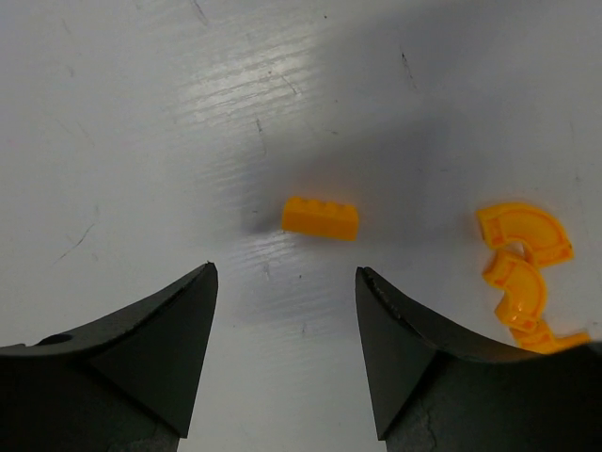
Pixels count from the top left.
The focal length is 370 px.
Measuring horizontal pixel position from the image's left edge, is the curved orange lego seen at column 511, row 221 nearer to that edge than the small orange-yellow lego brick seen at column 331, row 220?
no
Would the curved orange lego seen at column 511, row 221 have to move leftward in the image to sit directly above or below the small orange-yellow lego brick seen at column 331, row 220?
yes
